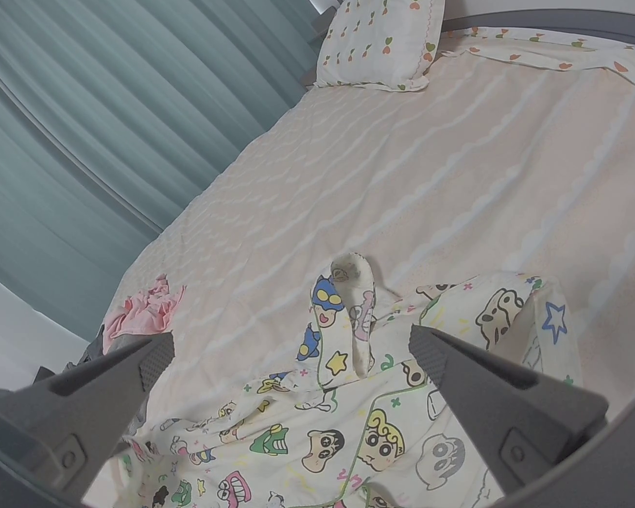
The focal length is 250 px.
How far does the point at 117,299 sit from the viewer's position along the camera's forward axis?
1088 mm

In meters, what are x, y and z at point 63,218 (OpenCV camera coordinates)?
(-1.752, -0.164, 1.212)

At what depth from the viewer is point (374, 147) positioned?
1.412 ft

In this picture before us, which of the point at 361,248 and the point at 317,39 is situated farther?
the point at 317,39

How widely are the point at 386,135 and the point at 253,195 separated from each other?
0.394 metres

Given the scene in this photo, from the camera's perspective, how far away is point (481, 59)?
36.0 centimetres

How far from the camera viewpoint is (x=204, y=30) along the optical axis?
36.28 inches

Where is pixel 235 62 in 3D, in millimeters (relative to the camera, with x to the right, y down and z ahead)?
(-436, -1043, 1084)

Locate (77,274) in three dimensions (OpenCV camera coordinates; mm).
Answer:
(-1886, 251, 1478)

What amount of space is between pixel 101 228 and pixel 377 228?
1.872 m

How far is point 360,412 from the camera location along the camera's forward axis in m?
0.204

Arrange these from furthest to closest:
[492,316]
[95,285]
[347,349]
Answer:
[95,285], [347,349], [492,316]

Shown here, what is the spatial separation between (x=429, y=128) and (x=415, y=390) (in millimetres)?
369

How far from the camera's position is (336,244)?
35.5 centimetres

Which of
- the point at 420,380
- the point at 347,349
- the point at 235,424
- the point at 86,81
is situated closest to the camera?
the point at 420,380

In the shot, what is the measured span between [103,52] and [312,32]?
1.226 meters

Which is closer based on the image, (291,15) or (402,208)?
(402,208)

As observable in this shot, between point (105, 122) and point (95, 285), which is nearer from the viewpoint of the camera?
point (105, 122)

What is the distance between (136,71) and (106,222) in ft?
3.331

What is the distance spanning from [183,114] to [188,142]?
0.167m

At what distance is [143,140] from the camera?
1.146m

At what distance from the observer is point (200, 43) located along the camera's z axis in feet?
3.139

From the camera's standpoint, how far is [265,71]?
1.174 m
